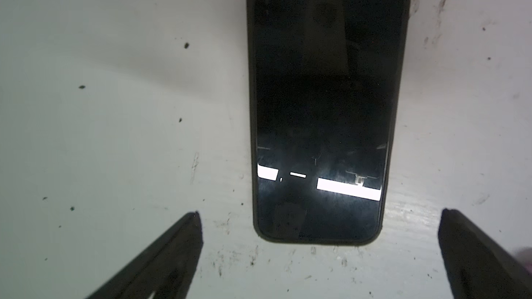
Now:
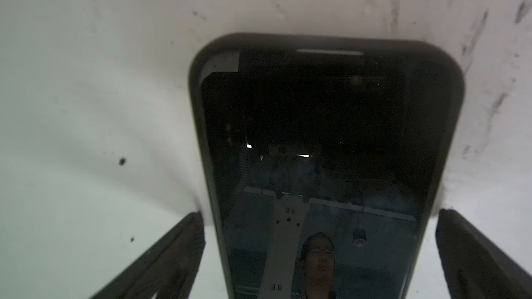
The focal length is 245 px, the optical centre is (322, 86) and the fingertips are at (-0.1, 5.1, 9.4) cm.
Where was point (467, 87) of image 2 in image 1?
out of view
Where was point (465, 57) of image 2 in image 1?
out of view
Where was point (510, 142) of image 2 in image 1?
[455, 36]
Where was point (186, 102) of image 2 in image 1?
out of view
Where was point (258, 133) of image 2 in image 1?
[286, 2]
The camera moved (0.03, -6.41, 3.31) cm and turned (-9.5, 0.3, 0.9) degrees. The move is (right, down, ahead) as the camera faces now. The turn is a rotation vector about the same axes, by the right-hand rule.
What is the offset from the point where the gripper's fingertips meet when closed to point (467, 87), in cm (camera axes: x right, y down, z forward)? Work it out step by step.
In image 1: out of view, so can't triangulate
Depth: about 7.8 cm
Right of the camera = (x - centre x) * depth / focal length = (467 - 322) * 7.8 / 245 = 4.6 cm
Down from the camera = (y - centre y) * depth / focal length = (87 - 86) * 7.8 / 245 = 0.0 cm
From the fingertips = (right, down, depth) - fingertips = (4.6, 0.0, 7.8) - (-0.1, 5.1, 9.4) = (4.7, -5.1, -1.6) cm
Would closing now pinch that exact spot? no
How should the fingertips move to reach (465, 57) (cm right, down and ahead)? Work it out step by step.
In image 1: out of view, so can't triangulate
Depth: about 7.5 cm
Right of the camera = (x - centre x) * depth / focal length = (465 - 322) * 7.5 / 245 = 4.4 cm
Down from the camera = (y - centre y) * depth / focal length = (57 - 86) * 7.5 / 245 = -0.9 cm
From the fingertips = (right, down, depth) - fingertips = (4.4, -0.9, 7.5) - (-0.1, 5.1, 9.4) = (4.5, -6.0, -1.9) cm
Would closing now pinch that exact spot? no
